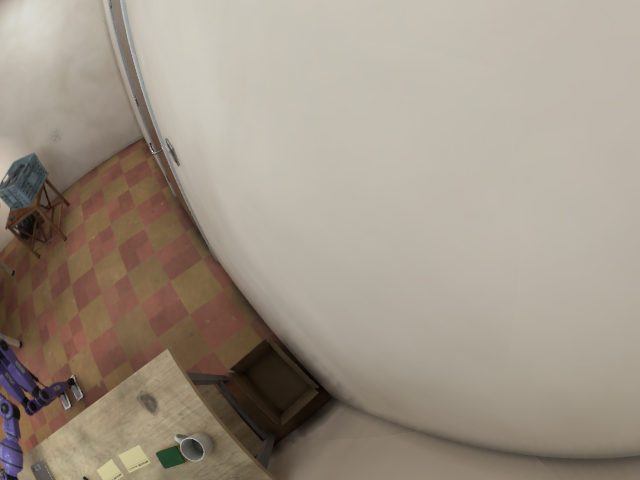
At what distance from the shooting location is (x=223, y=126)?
28.2 centimetres

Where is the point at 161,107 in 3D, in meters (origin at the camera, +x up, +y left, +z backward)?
(0.383, 0.458, -0.566)

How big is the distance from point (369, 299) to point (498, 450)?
0.300 metres

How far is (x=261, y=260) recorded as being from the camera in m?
0.532

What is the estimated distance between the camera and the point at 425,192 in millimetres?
123

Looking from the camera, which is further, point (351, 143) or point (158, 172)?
point (158, 172)

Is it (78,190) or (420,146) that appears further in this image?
(78,190)

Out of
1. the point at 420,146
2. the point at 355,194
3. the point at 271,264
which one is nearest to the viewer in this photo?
the point at 420,146

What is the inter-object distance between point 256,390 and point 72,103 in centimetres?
330.0

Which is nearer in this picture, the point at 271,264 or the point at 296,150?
the point at 296,150

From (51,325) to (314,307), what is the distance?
8.731 ft

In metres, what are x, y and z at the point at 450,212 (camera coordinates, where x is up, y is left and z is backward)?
(0.014, -0.066, -0.117)

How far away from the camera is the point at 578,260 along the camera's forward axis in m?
0.068

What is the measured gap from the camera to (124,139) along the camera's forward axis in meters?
2.357

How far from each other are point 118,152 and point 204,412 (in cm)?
327.1

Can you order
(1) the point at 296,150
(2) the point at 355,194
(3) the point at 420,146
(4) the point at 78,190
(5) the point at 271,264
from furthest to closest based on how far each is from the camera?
(4) the point at 78,190 → (5) the point at 271,264 → (1) the point at 296,150 → (2) the point at 355,194 → (3) the point at 420,146

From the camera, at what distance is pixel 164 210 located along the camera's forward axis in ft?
6.657

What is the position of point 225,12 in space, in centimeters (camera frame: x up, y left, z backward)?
(19.3, 8.0, -14.4)

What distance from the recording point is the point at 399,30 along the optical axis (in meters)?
0.078

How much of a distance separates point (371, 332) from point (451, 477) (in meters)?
0.275

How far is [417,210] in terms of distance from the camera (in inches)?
5.31

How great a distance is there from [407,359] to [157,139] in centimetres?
147.1

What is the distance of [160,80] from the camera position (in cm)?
42.7
